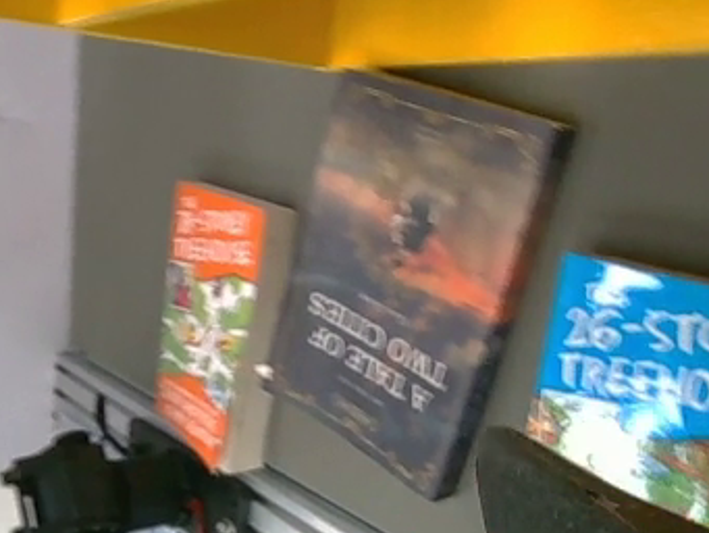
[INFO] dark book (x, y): (421,271)
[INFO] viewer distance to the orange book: 0.601 m
